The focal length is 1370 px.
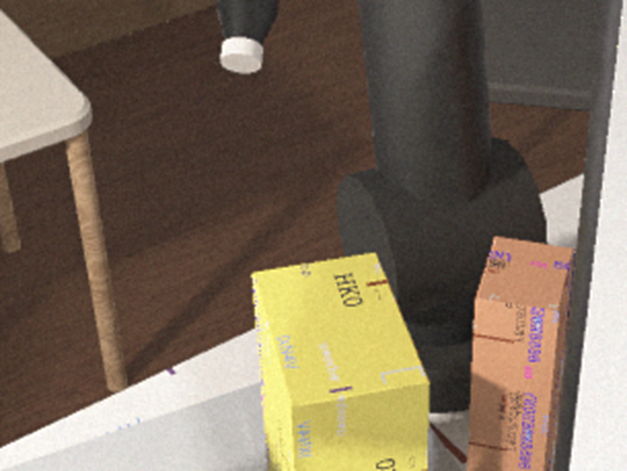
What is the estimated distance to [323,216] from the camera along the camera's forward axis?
2.23 metres

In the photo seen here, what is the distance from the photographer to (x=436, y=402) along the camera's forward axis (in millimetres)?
804

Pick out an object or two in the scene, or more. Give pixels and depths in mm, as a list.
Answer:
- bottle (249, 1): 996 mm

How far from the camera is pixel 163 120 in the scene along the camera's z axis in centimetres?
247.1

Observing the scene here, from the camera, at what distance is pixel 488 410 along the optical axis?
65.2cm
